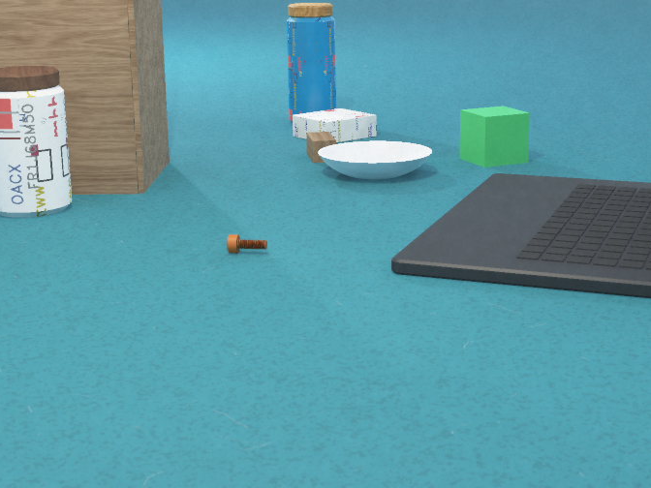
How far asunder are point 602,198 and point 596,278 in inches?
9.64

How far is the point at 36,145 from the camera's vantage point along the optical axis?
108.9cm

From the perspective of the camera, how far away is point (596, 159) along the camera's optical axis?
4.329 ft

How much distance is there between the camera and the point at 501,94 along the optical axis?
1791 millimetres

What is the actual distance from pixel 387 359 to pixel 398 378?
0.031 m

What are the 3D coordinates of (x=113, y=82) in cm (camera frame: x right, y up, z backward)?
(-20.4, 15.5, -116.5)

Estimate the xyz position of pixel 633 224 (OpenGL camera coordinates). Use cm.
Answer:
(25.3, 1.6, -99.7)

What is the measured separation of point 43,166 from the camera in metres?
1.096

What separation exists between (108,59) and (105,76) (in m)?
0.017

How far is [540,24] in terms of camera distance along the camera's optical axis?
2.844 m

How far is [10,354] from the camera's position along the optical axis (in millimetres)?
761

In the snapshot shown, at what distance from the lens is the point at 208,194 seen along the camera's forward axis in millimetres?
1188

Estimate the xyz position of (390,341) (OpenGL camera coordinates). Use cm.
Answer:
(4.2, -6.2, -77.4)

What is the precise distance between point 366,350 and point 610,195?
0.430 metres

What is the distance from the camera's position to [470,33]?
8.773 feet

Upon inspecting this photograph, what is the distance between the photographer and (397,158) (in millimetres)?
1296

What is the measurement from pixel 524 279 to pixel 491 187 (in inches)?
10.87

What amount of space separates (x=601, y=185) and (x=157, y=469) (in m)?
0.662
